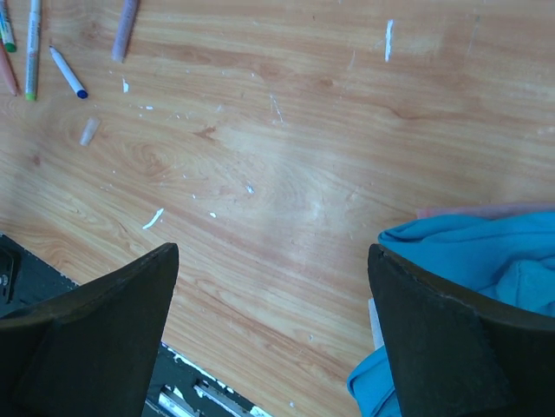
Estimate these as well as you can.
What's the distance from my viewpoint to the teal cloth located at (468, 252)? Answer: 17.2 centimetres
The teal cloth located at (468, 252) sideways from the fingers: how far? Answer: Right 10.6 centimetres
